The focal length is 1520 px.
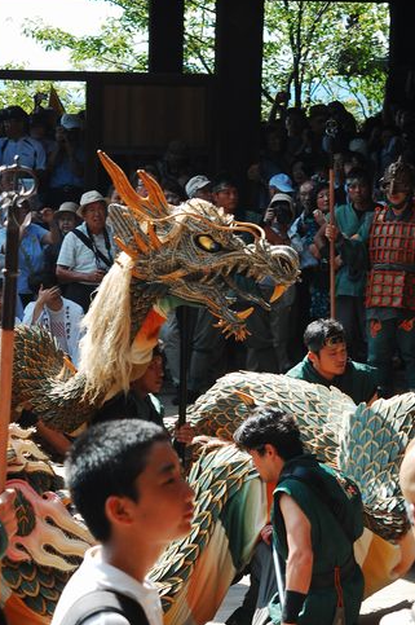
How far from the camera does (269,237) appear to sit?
37.2ft

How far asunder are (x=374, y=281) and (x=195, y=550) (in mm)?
5550

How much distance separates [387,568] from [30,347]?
1767 millimetres

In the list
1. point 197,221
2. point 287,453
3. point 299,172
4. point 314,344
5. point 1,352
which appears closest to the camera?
point 1,352

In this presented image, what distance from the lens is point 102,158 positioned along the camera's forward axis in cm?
602

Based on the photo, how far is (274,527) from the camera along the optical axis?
5.20 metres

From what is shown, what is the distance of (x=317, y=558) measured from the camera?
5225mm

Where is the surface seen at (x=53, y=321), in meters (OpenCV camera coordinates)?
(-0.93, 0.05, 9.21)

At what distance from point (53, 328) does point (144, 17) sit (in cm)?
2037

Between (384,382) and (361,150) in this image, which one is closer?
(384,382)

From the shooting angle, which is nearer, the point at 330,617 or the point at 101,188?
the point at 330,617

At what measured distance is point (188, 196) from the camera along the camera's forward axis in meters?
11.9

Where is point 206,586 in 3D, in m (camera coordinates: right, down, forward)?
(0.00, 1.07, 5.97)

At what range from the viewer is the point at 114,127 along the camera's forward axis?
13.3 m

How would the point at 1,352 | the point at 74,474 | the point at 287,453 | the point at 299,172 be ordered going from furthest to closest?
1. the point at 299,172
2. the point at 287,453
3. the point at 1,352
4. the point at 74,474

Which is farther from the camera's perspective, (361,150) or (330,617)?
(361,150)

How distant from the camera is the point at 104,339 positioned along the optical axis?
6.04 meters

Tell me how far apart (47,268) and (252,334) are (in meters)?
1.63

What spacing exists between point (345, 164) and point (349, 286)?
1589 millimetres

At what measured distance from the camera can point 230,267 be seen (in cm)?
620

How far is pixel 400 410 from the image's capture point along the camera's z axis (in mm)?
6735

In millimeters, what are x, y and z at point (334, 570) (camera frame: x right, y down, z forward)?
(440, 893, 5299)

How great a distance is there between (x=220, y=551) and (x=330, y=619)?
795 millimetres
